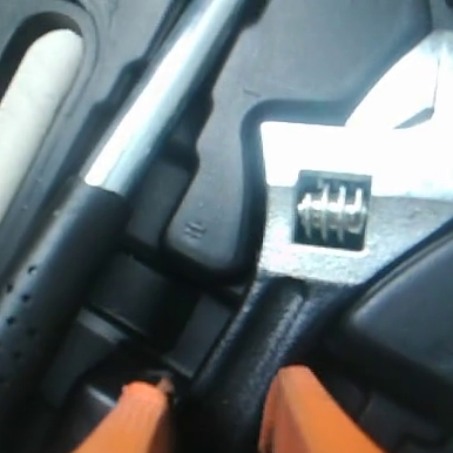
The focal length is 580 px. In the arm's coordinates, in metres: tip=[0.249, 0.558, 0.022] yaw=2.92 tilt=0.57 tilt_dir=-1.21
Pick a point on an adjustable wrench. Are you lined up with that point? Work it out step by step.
Adjustable wrench: at (332, 252)
Spot straight below the gripper: (232, 409)
Offset right in the image ≈ 0.021 m
Offset up in the image ≈ 0.033 m
Image right, in the arm's axes = (cos(yaw), sin(yaw)) = (cos(2.92), sin(2.92)) = (-0.976, 0.220)
Image up, in the arm's axes = (-sin(yaw), cos(yaw)) = (-0.220, -0.976)
Move = offset right * image right + offset up * image up = 0.021 * (-0.976, 0.220) + 0.033 * (-0.220, -0.976) = (-0.028, -0.028) m
Target = tip + move = (0.249, 0.558) + (-0.028, -0.028) = (0.221, 0.530) m
Distance to move = sqrt((-0.028)^2 + (-0.028)^2) = 0.040 m
Lined up (within 0.02 m)? 0.040 >= 0.02, so no
